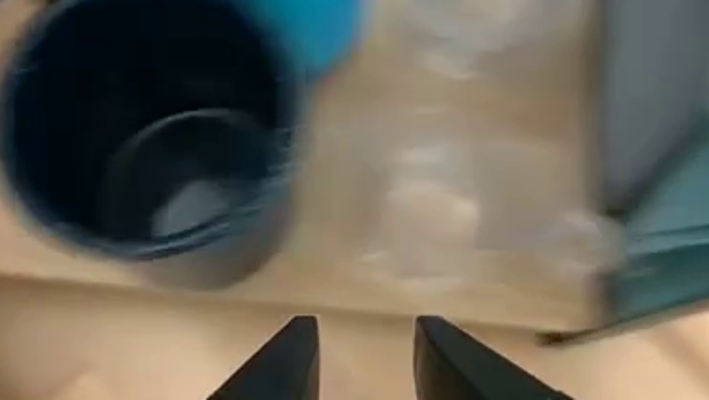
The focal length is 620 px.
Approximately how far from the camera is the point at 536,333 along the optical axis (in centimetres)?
31.2

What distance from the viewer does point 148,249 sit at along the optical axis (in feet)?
0.582

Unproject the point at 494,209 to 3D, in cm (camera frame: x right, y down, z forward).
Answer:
(6.3, 0.5, 28.4)

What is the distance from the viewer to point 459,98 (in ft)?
0.992

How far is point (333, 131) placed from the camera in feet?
0.963

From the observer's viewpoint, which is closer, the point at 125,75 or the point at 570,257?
the point at 125,75

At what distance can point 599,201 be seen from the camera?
0.284m

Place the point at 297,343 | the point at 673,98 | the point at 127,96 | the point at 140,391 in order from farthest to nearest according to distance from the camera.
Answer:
the point at 140,391
the point at 127,96
the point at 673,98
the point at 297,343

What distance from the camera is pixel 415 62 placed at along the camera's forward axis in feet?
1.010

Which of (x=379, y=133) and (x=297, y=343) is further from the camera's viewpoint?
(x=379, y=133)

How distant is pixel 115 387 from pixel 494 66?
24.3cm

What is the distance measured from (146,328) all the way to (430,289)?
143 millimetres

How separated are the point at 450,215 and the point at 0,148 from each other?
182 mm

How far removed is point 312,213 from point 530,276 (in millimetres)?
100

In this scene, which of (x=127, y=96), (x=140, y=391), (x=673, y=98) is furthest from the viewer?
(x=140, y=391)

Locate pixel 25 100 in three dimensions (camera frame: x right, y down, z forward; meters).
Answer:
(-0.111, -0.034, 0.202)

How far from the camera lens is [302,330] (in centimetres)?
9.7

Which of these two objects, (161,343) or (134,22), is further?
(161,343)

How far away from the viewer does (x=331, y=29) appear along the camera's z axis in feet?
0.882

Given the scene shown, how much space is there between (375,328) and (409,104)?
0.111 m

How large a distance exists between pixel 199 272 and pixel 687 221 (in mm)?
167

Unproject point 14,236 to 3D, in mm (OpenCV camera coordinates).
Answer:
(-155, 16, 270)

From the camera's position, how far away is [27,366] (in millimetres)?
291
